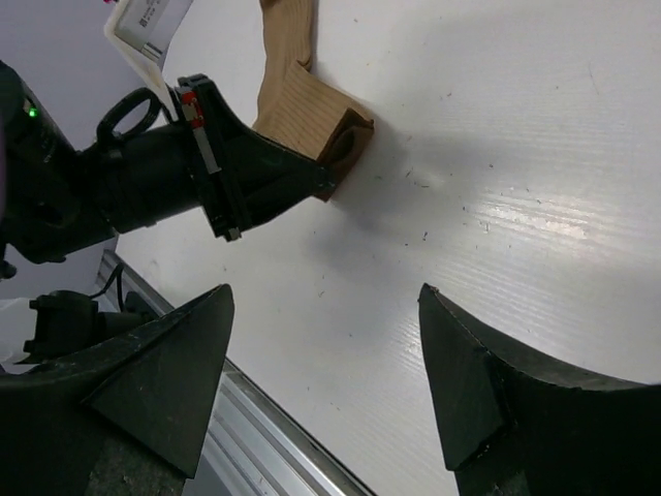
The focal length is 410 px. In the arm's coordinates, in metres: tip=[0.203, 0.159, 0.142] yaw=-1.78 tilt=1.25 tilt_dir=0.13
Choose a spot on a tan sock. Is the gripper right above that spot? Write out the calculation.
Tan sock: pixel (304, 114)
Where the gripper would land: (492, 314)
Error right in the image ≈ -0.166 m
Error up in the image ≈ 0.199 m
Image right, in the arm's axes = (cos(yaw), sin(yaw)) = (cos(-1.78), sin(-1.78)) = (-0.208, -0.978)
Image up, in the arm's axes = (-sin(yaw), cos(yaw)) = (0.978, -0.208)
Move = error right · image right + error up · image up = -0.166 · (-0.208, -0.978) + 0.199 · (0.978, -0.208) = (0.229, 0.121) m
Target = tip + move = (0.203, 0.159) + (0.229, 0.121) = (0.432, 0.280) m
Length of the move = √(0.229² + 0.121²) = 0.259 m
Lined up (within 0.02 m)? 0.259 ≥ 0.02, so no
